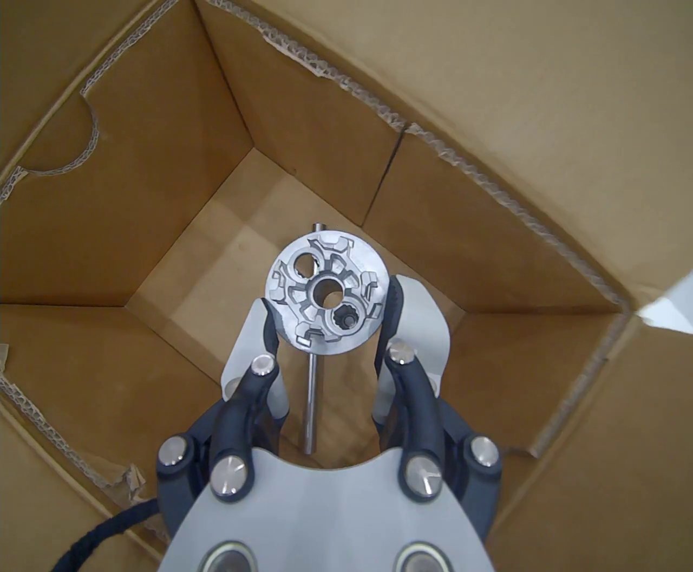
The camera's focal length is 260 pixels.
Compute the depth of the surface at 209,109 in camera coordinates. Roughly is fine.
approximately 0.19 m
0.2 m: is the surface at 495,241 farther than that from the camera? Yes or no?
no
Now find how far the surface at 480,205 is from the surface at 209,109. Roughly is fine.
approximately 0.21 m
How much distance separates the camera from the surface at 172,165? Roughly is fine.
approximately 0.20 m
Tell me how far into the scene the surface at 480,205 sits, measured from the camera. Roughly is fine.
approximately 0.13 m
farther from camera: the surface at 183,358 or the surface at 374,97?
the surface at 183,358
